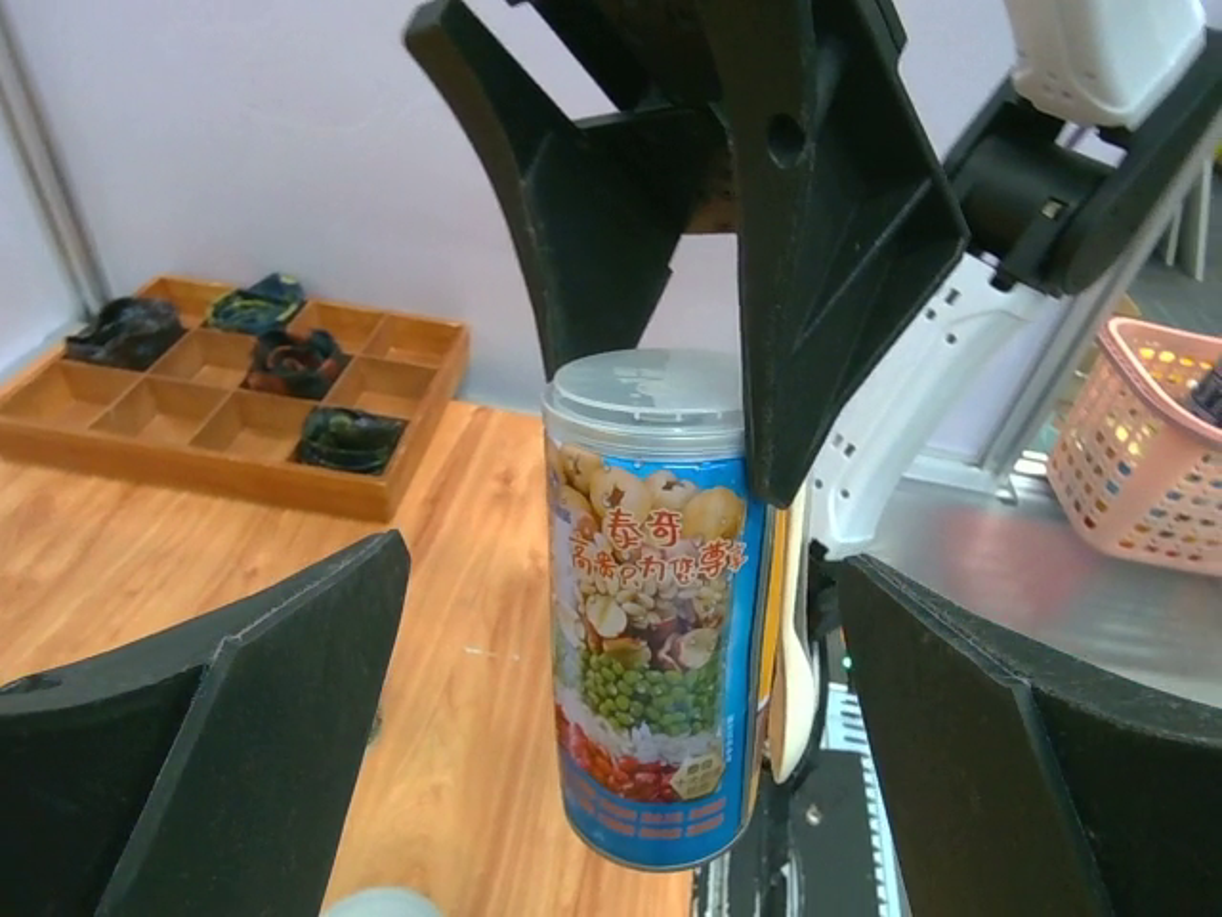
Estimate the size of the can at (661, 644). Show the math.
Physical span ≈ 15.3 cm
Endpoints: (650, 349), (670, 871)
Span in the image = √((670 - 650)² + (871 - 349)²) = 522 px
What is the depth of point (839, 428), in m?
0.449
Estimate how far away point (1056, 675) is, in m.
0.084
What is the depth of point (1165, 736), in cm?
6.1
